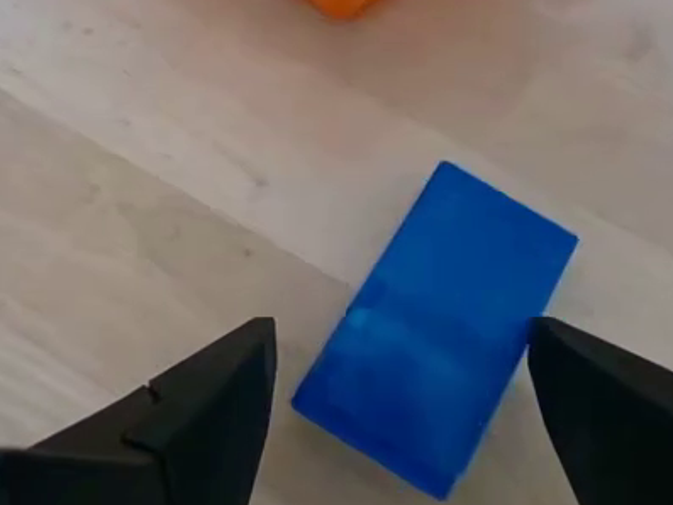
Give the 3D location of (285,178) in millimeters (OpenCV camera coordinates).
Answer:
(-13, -19, 140)

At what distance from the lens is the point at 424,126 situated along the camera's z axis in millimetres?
145

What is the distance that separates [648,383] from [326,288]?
0.242 feet

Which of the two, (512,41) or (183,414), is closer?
(183,414)

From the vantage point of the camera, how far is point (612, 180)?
141 mm

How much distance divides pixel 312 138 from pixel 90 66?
64 mm

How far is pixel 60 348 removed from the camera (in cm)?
12.7

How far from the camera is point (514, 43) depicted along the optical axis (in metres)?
0.153

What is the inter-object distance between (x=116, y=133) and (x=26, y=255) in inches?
1.48

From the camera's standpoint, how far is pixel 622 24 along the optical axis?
0.155 metres

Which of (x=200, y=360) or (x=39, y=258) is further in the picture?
(x=39, y=258)

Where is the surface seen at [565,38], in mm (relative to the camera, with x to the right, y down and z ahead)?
(65, -61, 154)

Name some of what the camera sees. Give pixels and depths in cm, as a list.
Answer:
- plain blue block [448, 326]: 11.0 cm

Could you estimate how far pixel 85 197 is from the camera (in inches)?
5.45

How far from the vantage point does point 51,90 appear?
0.483ft

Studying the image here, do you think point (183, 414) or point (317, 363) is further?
point (317, 363)

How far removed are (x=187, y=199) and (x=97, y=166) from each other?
2.5cm

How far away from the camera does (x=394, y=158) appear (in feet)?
0.467
